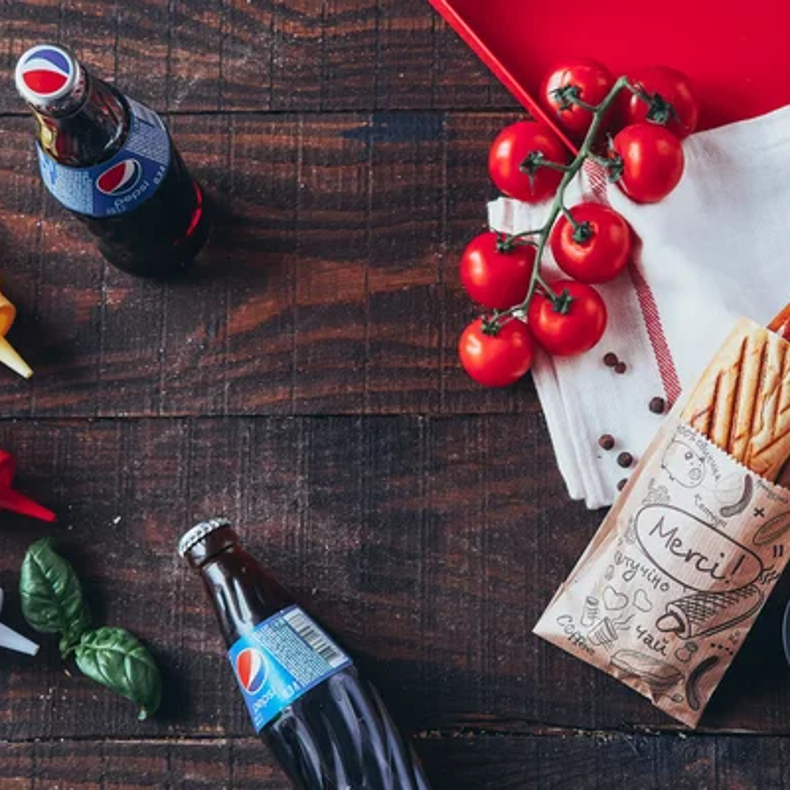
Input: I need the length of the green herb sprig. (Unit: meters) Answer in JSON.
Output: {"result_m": 0.097}
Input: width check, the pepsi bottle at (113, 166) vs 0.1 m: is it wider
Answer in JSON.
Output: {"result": false}
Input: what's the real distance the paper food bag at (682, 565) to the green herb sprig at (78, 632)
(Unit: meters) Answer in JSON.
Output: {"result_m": 0.304}
